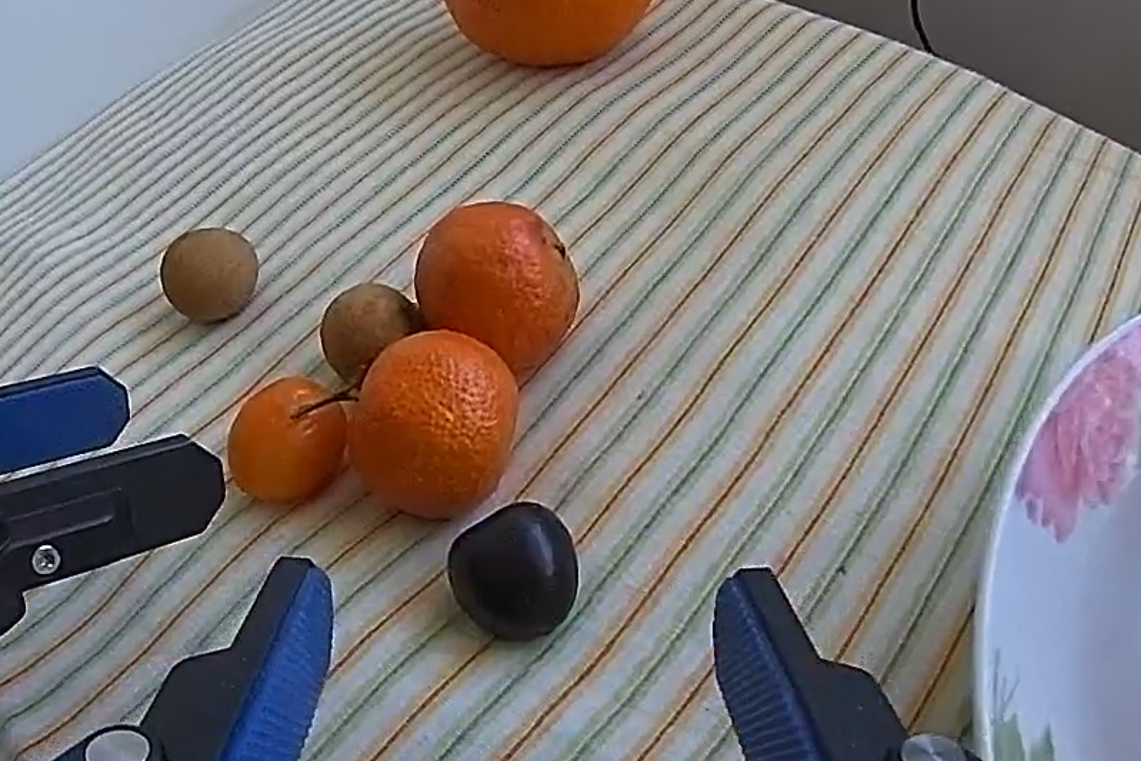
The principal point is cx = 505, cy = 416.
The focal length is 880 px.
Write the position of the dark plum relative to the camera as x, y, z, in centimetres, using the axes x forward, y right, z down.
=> (15.2, 0.0, 3.7)
